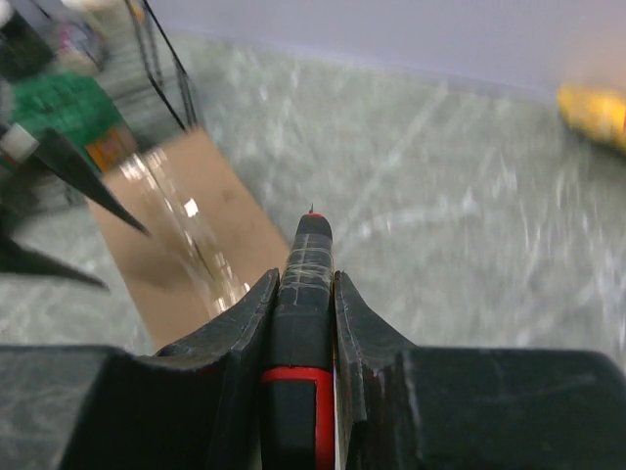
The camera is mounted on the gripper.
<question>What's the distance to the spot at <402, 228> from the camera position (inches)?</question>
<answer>19.6</answer>
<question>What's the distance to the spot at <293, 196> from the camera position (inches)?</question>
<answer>21.0</answer>
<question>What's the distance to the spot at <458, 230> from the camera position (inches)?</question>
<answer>19.2</answer>
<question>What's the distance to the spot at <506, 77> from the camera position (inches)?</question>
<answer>21.5</answer>
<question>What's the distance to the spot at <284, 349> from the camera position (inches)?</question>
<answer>4.4</answer>
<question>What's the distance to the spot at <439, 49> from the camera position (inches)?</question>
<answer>21.6</answer>
